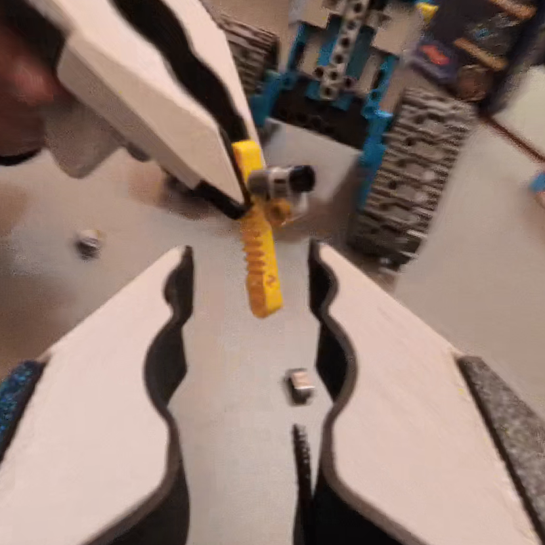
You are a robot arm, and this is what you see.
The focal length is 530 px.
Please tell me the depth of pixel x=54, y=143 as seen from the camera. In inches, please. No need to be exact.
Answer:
about 7 inches
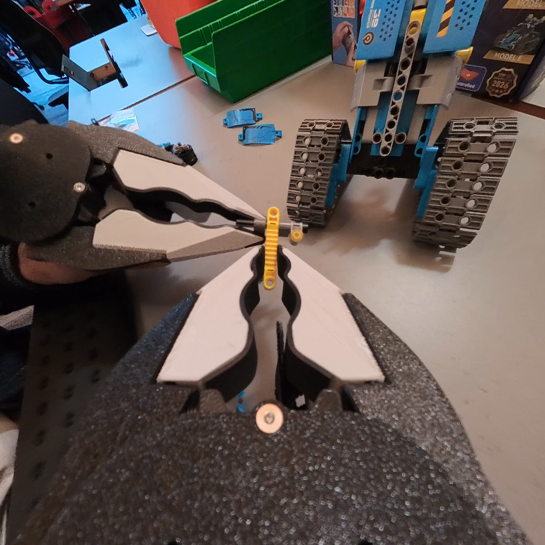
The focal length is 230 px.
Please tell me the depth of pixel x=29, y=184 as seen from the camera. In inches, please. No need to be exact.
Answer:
about 5 inches
